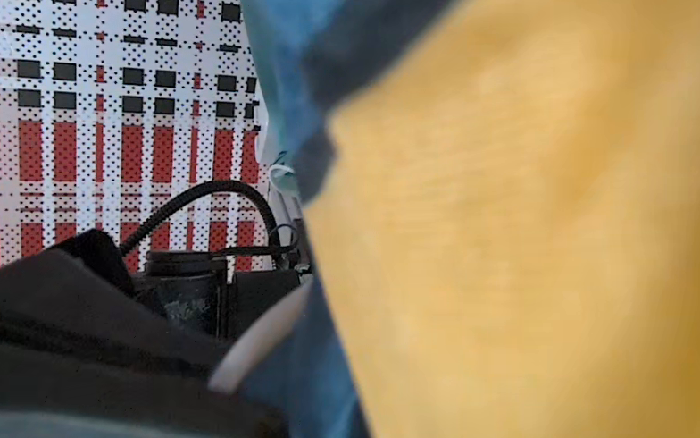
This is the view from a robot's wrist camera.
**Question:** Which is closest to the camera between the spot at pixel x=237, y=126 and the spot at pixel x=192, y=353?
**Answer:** spot at pixel x=192, y=353

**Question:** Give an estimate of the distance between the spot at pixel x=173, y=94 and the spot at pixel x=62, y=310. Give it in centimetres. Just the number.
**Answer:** 64.7

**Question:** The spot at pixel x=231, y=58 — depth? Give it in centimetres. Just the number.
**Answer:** 72.1

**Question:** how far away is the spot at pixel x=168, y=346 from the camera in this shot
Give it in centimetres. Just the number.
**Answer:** 9.8

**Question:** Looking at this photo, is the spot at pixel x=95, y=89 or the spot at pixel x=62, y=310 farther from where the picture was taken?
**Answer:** spot at pixel x=95, y=89

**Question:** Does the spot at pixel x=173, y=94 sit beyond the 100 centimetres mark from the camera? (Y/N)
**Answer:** N.

